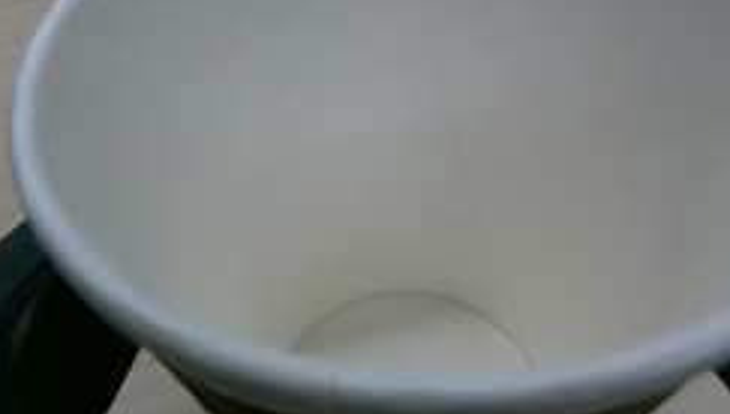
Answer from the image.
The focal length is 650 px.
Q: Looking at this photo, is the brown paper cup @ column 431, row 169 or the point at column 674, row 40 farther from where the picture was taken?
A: the brown paper cup @ column 431, row 169
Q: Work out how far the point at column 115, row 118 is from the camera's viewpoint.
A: 8.5 cm
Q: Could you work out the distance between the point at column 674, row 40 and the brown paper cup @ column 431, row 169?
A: 5.6 cm
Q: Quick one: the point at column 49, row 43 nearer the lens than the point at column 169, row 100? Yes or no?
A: yes
